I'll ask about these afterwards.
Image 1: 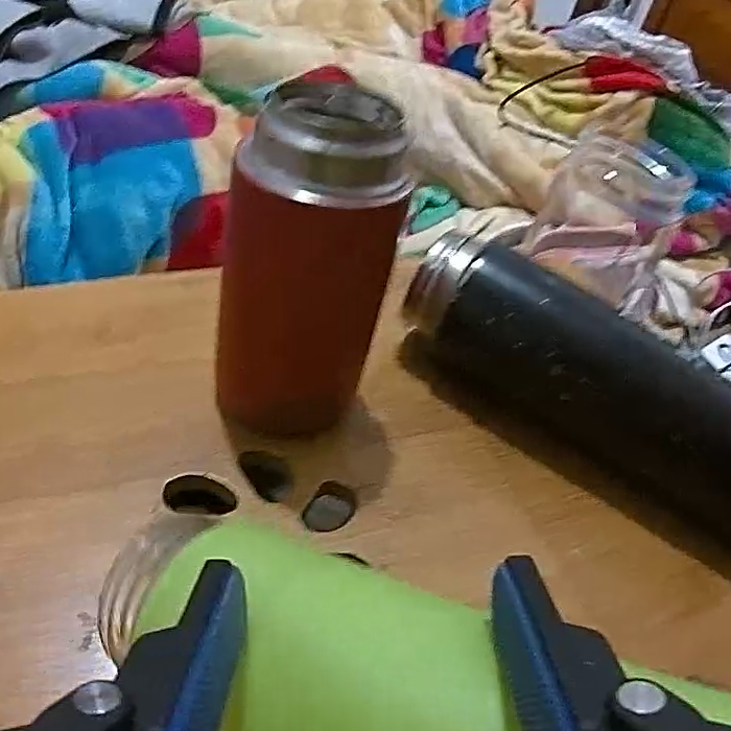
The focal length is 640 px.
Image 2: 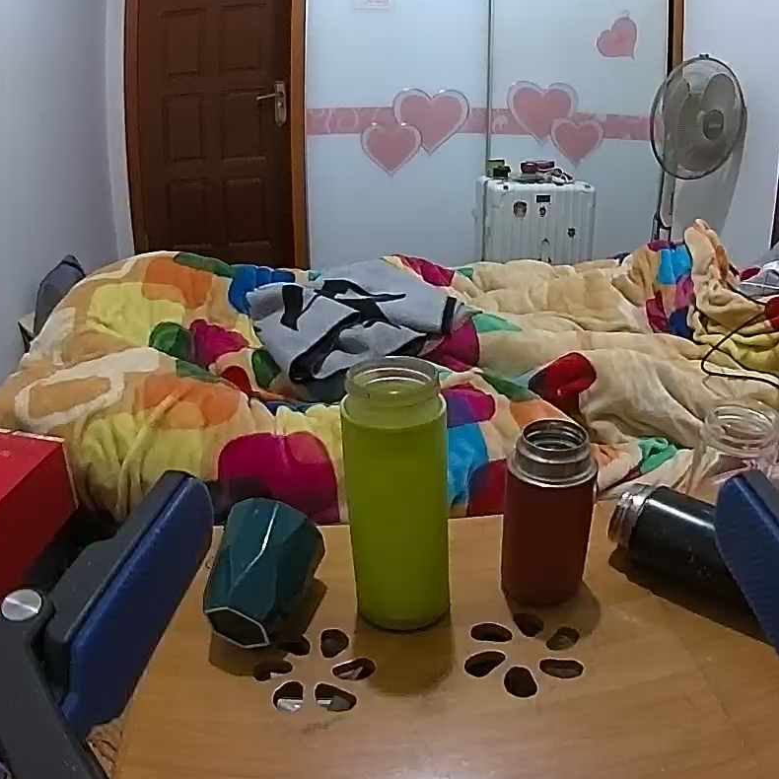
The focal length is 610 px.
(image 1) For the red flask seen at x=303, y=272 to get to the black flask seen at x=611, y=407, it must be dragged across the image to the right.
